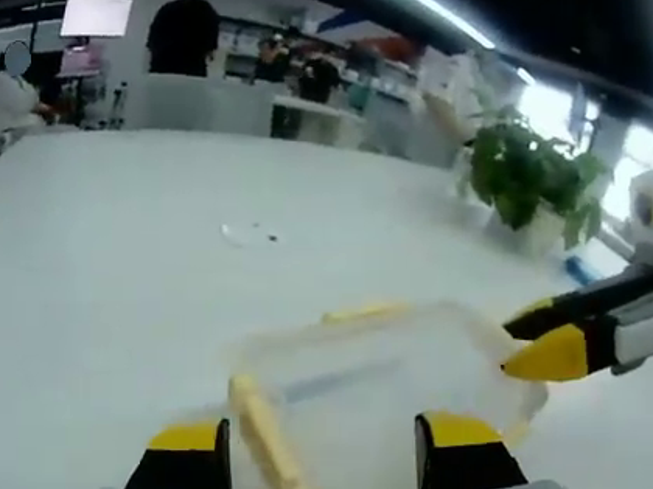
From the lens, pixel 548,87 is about three hundred eighty-one centimetres away.
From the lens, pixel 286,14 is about three hundred ninety-five centimetres away.
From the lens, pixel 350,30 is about four hundred nineteen centimetres away.
